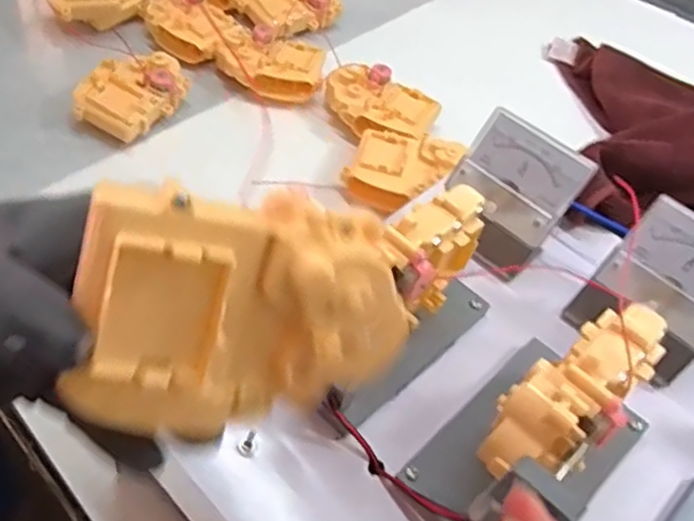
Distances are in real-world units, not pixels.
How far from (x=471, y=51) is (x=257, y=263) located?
1.812 ft

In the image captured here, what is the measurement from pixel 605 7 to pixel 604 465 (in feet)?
1.935

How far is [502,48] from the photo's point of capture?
693 mm

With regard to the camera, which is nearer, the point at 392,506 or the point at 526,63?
the point at 392,506

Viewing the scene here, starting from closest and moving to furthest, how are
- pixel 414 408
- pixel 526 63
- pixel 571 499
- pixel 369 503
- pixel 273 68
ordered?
pixel 571 499 → pixel 369 503 → pixel 414 408 → pixel 273 68 → pixel 526 63

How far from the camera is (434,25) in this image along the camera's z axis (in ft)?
2.274

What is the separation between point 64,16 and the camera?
572 mm

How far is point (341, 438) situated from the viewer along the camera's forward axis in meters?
0.339

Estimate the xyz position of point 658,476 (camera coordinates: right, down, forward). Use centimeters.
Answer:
(15.2, 10.9, 36.2)

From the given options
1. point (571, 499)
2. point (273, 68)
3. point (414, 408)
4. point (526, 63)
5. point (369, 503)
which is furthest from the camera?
point (526, 63)

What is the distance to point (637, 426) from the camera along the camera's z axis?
365 millimetres

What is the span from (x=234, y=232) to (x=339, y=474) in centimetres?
19.0

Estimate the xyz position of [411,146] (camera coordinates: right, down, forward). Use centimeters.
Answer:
(4.7, -9.1, 54.5)

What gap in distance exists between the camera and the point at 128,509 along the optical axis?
14.37 inches

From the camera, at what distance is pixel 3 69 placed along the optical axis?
26.97 inches

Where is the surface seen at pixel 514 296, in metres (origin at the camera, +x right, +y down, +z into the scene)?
(0.096, 0.022, 0.419)

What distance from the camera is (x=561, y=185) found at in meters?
0.392

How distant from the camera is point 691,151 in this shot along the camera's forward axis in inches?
19.23

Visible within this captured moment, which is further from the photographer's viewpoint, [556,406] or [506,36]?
[506,36]

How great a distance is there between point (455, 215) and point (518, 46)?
0.421 meters

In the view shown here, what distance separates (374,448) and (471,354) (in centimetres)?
8.4

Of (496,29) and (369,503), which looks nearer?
(369,503)

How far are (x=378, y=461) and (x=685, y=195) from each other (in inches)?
11.90
